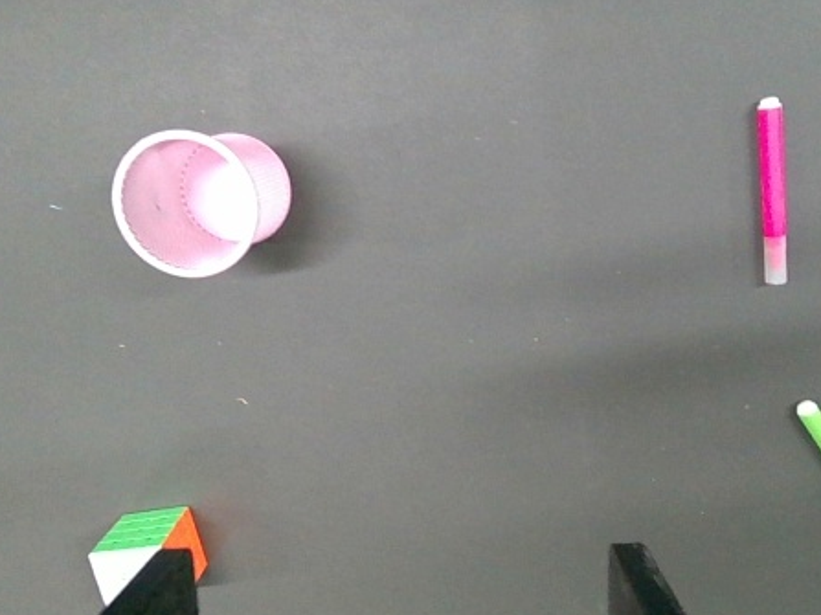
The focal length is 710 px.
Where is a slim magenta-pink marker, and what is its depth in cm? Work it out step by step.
Location: (772, 142)
Endpoints: (769, 97), (778, 283)
Size in the image = √((778 - 769)² + (283 - 97)²) = 186 px
Actual size ≈ 13.2 cm
Depth = focal length × actual size / size in the image = 710 × 13.2 / 186 = 50.4 cm
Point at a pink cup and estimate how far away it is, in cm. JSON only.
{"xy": [197, 197], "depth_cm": 50.1}
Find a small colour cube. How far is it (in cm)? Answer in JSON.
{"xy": [140, 535], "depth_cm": 56.4}
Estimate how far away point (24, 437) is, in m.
0.589
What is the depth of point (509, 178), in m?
0.513
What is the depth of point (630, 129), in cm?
49.9
